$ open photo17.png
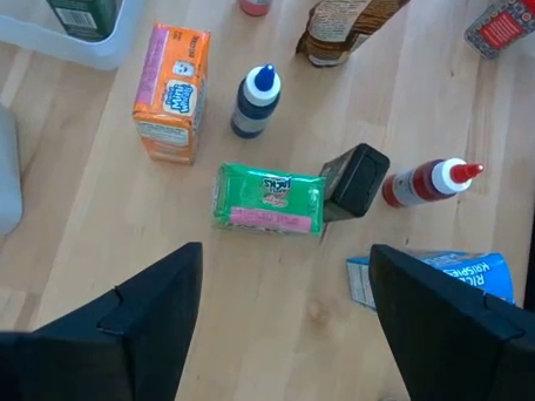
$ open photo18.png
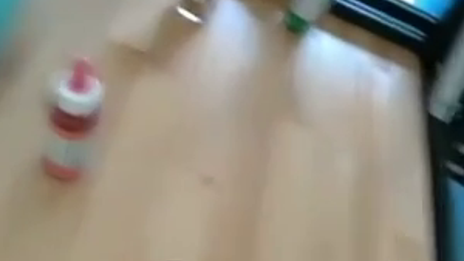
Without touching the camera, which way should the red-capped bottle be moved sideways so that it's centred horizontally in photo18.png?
Right
